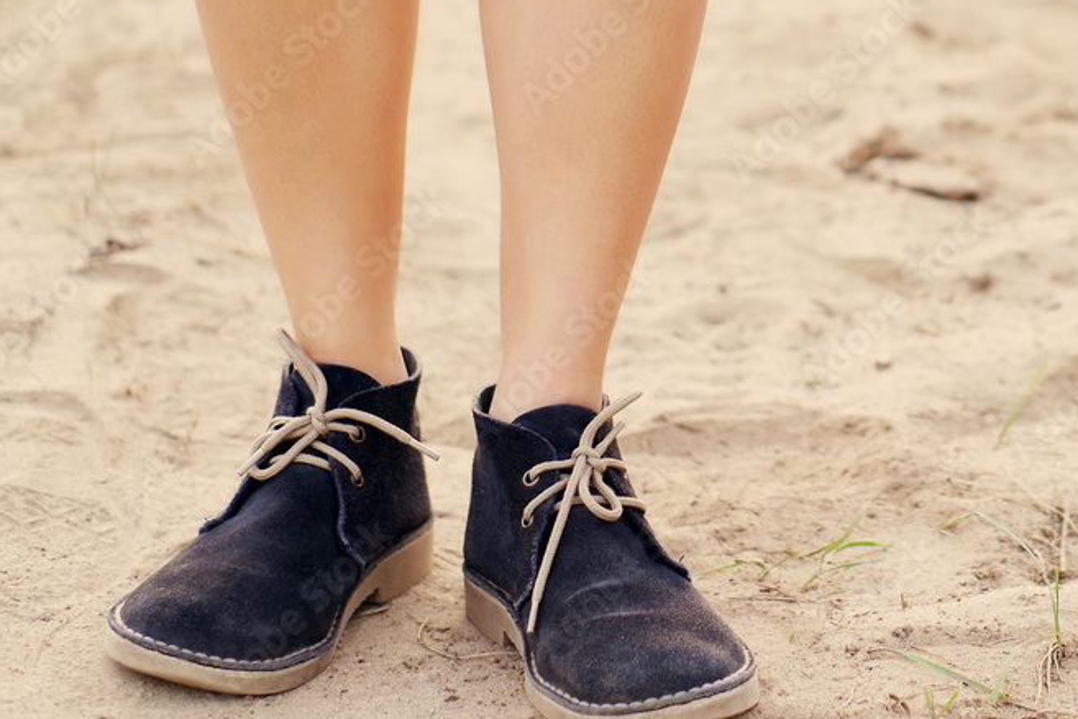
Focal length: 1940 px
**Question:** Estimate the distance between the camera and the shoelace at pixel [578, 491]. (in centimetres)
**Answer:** 89.0 cm

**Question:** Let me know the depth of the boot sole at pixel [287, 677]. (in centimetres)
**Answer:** 87.1 cm

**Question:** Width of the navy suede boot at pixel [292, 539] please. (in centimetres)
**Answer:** 8.4 cm

